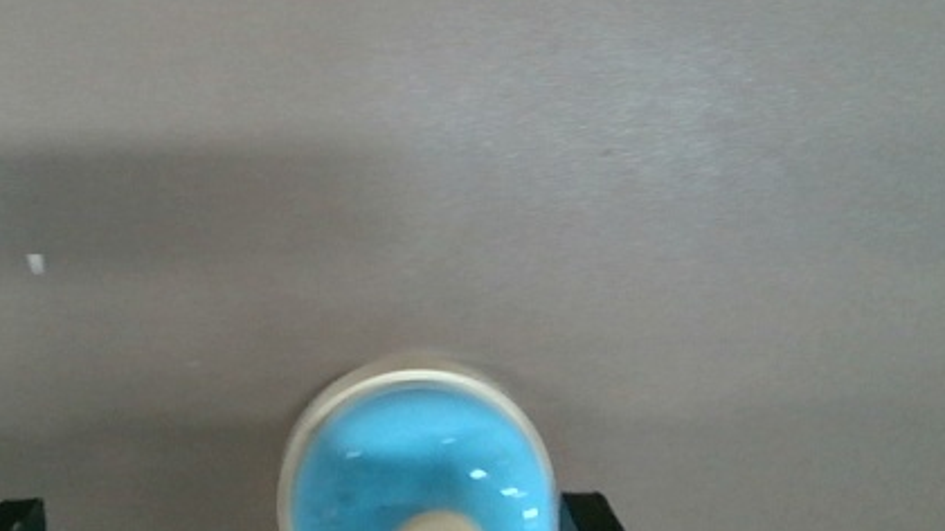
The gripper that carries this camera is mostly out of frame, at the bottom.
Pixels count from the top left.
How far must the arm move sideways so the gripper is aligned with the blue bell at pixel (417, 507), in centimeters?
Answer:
I'd say 2.3 centimeters to the right.
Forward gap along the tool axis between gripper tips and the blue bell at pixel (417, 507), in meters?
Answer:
About 0.014 meters, forward only.
